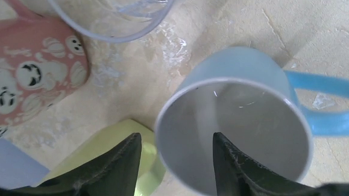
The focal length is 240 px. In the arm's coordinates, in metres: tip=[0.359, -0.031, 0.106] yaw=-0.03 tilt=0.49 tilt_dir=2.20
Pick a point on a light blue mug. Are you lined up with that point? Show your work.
Light blue mug: at (235, 115)
Where the gripper would land: (176, 137)
Error right in the image: about 0.027 m
Error up in the image: about -0.028 m, after correcting for the viewing angle (in raw pixels, the point is above the landing spot)
Image right, in the arm's axes = (cos(yaw), sin(yaw)) = (cos(-0.03), sin(-0.03)) = (1.000, -0.030)
Image up, in the arm's axes = (-sin(yaw), cos(yaw)) = (0.030, 1.000)
Move = error right * image right + error up * image up = 0.027 * (1.000, -0.030) + (-0.028) * (0.030, 1.000) = (0.026, -0.029) m
Target = tip + move = (0.359, -0.031) + (0.026, -0.029) = (0.385, -0.060) m
Length of the move = sqrt(0.026^2 + (-0.029)^2) = 0.039 m
Lined up (within 0.02 m)? 0.039 >= 0.02, so no
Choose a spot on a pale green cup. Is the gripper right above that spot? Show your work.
Pale green cup: at (149, 175)
Where the gripper would land: (176, 137)
Error right in the image: about -0.022 m
Error up in the image: about -0.038 m
Image right, in the arm's axes = (cos(yaw), sin(yaw)) = (cos(-0.03), sin(-0.03)) = (1.000, -0.030)
Image up, in the arm's axes = (-sin(yaw), cos(yaw)) = (0.030, 1.000)
Move = error right * image right + error up * image up = -0.022 * (1.000, -0.030) + (-0.038) * (0.030, 1.000) = (-0.023, -0.037) m
Target = tip + move = (0.359, -0.031) + (-0.023, -0.037) = (0.336, -0.068) m
Length of the move = sqrt((-0.023)^2 + (-0.037)^2) = 0.044 m
Lined up (within 0.02 m)? 0.044 >= 0.02, so no
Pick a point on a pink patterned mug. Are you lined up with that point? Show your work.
Pink patterned mug: at (36, 78)
Where the gripper would land: (176, 137)
Error right in the image: about -0.125 m
Error up in the image: about 0.019 m
Image right, in the arm's axes = (cos(yaw), sin(yaw)) = (cos(-0.03), sin(-0.03)) = (1.000, -0.030)
Image up, in the arm's axes = (-sin(yaw), cos(yaw)) = (0.030, 1.000)
Move = error right * image right + error up * image up = -0.125 * (1.000, -0.030) + 0.019 * (0.030, 1.000) = (-0.124, 0.023) m
Target = tip + move = (0.359, -0.031) + (-0.124, 0.023) = (0.235, -0.008) m
Length of the move = sqrt((-0.124)^2 + 0.023^2) = 0.126 m
Lined up (within 0.02 m)? 0.126 >= 0.02, so no
